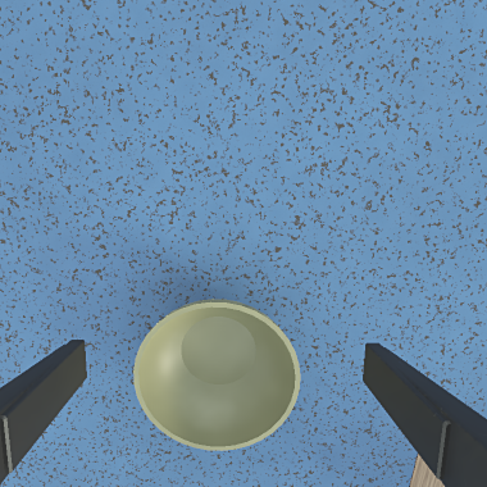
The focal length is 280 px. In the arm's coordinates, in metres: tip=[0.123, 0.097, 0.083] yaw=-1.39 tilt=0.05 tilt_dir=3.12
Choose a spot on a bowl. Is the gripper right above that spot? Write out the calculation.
Bowl: at (217, 374)
Going straight down, the gripper lands at: (226, 304)
Error right in the picture ≈ -0.006 m
Error up in the picture ≈ -0.063 m
Picture right, in the arm's axes = (cos(yaw), sin(yaw)) = (cos(-1.39), sin(-1.39)) = (0.180, -0.984)
Picture up, in the arm's axes = (-sin(yaw), cos(yaw)) = (0.984, 0.180)
Move = error right · picture right + error up · picture up = -0.006 · (0.180, -0.984) + (-0.063) · (0.984, 0.180) = (-0.063, -0.005) m
New position = tip + move = (0.123, 0.097) + (-0.063, -0.005) = (0.060, 0.092) m
Length of the move = √((-0.063)² + (-0.005)²) = 0.063 m
Lined up (within 0.02 m)? 0.063 ≥ 0.02, so no
